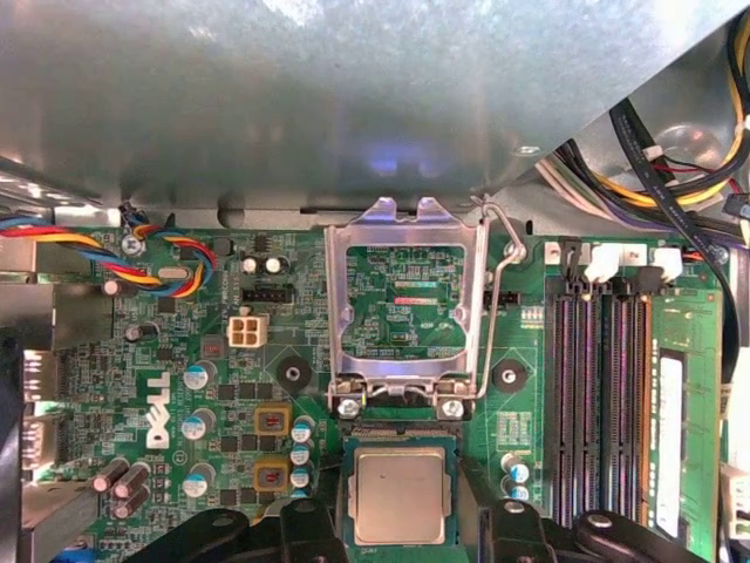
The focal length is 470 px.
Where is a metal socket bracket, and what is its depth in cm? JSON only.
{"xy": [376, 228], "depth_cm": 13.6}
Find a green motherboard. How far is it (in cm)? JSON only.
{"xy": [402, 287], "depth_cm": 16.2}
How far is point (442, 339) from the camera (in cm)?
16.2
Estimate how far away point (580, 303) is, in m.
0.159
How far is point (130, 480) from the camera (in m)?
0.150
